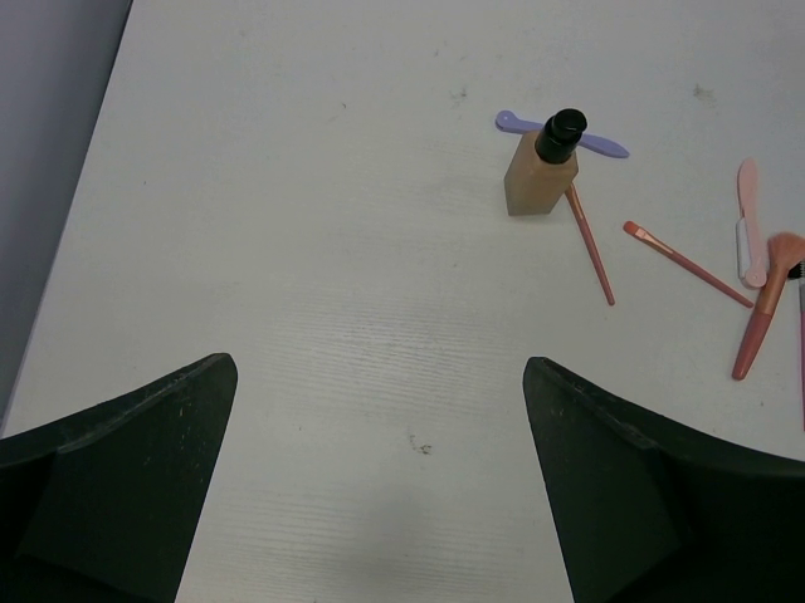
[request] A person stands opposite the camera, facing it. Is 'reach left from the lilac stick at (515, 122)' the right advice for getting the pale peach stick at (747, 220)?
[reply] Yes
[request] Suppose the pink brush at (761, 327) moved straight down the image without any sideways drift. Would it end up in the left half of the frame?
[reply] No
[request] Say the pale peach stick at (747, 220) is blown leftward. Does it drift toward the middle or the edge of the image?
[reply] The middle
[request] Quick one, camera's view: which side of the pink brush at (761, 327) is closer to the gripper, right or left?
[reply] Left
